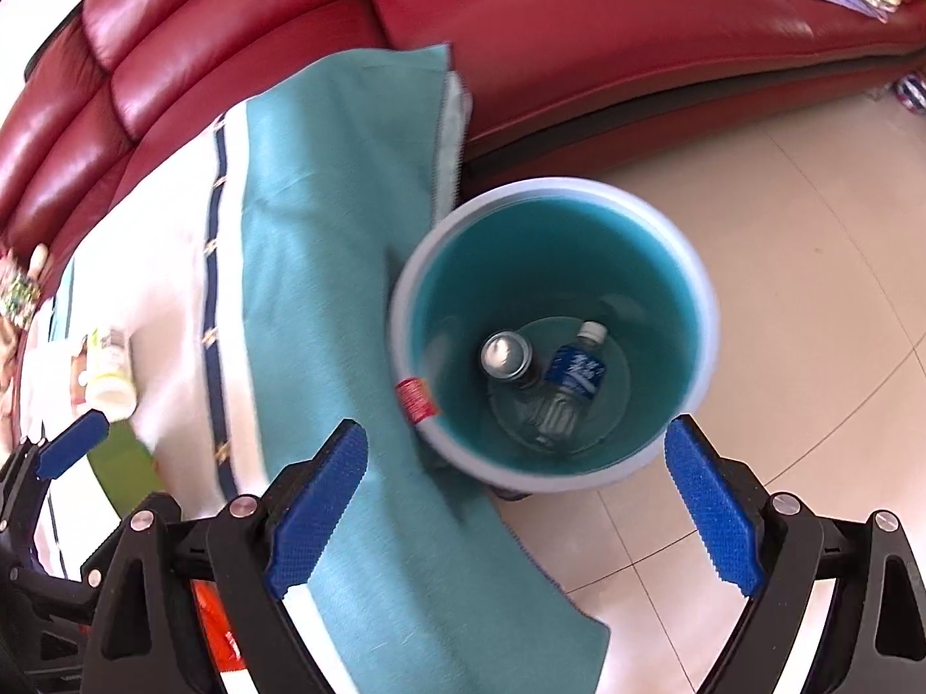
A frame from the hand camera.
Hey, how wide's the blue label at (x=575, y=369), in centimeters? I'd put it at 6.2 centimeters.
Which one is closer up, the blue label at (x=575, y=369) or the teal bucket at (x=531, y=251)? Pretty sure it's the teal bucket.
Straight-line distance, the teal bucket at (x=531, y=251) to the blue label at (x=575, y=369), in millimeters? About 147 millimeters apart.
